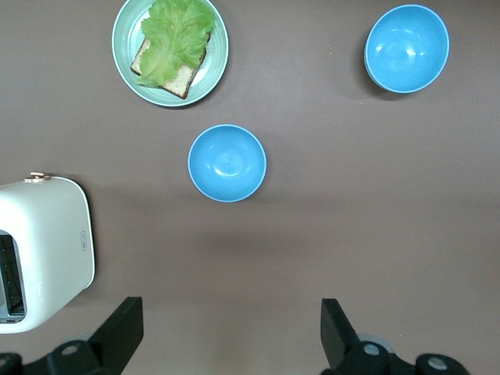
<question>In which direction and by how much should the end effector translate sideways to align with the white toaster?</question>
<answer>Left: 308 millimeters</answer>
